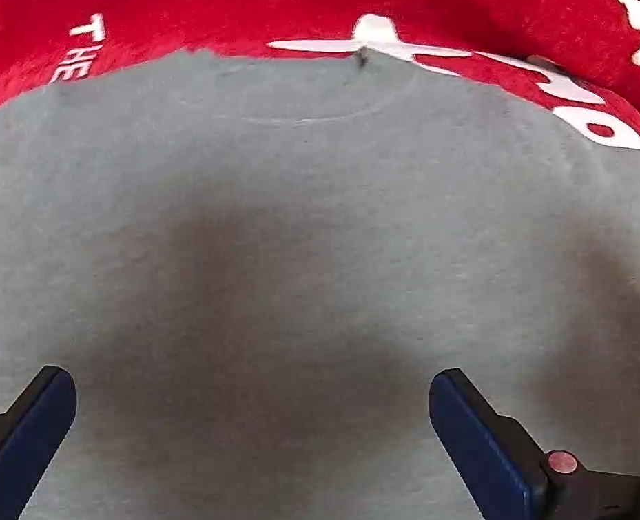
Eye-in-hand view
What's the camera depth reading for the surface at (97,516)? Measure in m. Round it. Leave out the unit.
0.12
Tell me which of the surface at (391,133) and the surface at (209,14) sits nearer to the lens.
surface at (391,133)
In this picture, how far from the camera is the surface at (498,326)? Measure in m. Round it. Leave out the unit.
0.19
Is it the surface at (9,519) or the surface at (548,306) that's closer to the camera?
surface at (9,519)
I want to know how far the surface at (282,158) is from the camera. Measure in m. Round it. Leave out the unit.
0.22
